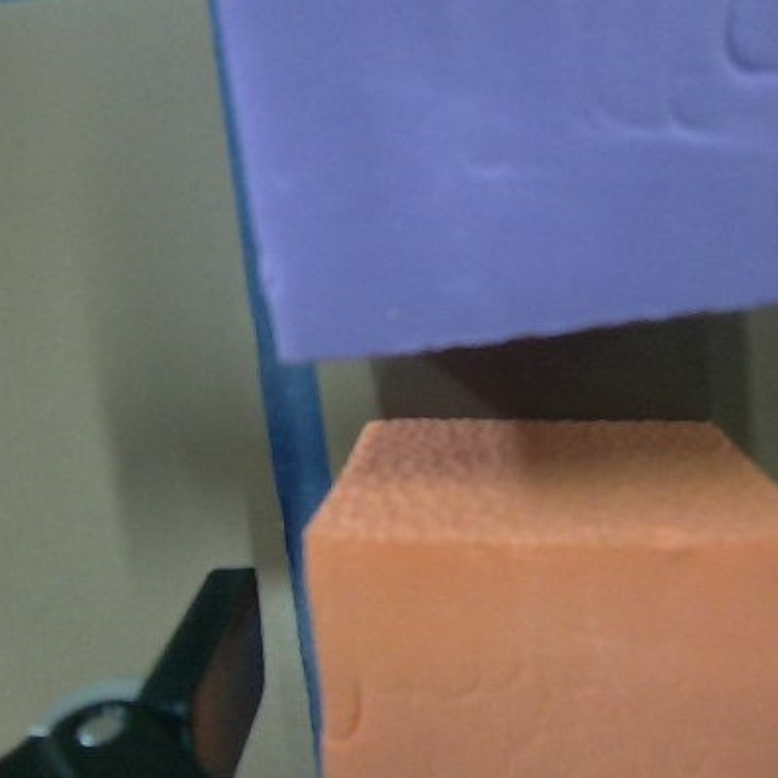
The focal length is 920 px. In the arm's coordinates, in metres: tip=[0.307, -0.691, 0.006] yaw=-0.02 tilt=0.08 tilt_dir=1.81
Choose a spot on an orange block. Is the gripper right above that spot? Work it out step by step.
Orange block: at (573, 641)
Where the gripper would land: (534, 587)
Offset right in the picture ≈ 0.003 m
Offset up in the picture ≈ 0.014 m (measured in the arm's xy plane; from this camera angle, the point appears below the landing spot)
Picture right, in the arm's axes = (cos(yaw), sin(yaw)) = (cos(-0.02), sin(-0.02)) = (1.000, -0.020)
Picture up, in the arm's axes = (-sin(yaw), cos(yaw)) = (0.020, 1.000)
Move = offset right · picture right + offset up · picture up = 0.003 · (1.000, -0.020) + 0.014 · (0.020, 1.000) = (0.003, 0.014) m
Target = tip + move = (0.307, -0.691) + (0.003, 0.014) = (0.310, -0.677) m
Distance to move = √(0.003² + 0.014²) = 0.014 m
Lined up (within 0.02 m)? 0.014 < 0.02, so yes
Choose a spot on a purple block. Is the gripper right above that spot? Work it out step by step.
Purple block: at (532, 116)
Where the gripper would land: (534, 587)
Offset right in the picture ≈ -0.001 m
Offset up in the picture ≈ 0.072 m
Picture right, in the arm's axes = (cos(yaw), sin(yaw)) = (cos(-0.02), sin(-0.02)) = (1.000, -0.020)
Picture up, in the arm's axes = (-sin(yaw), cos(yaw)) = (0.020, 1.000)
Move = offset right · picture right + offset up · picture up = -0.001 · (1.000, -0.020) + 0.072 · (0.020, 1.000) = (0.000, 0.072) m
Target = tip + move = (0.307, -0.691) + (0.000, 0.072) = (0.307, -0.619) m
Distance to move = √(0.000² + 0.072²) = 0.072 m
Lined up (within 0.02 m)? 0.072 ≥ 0.02, so no
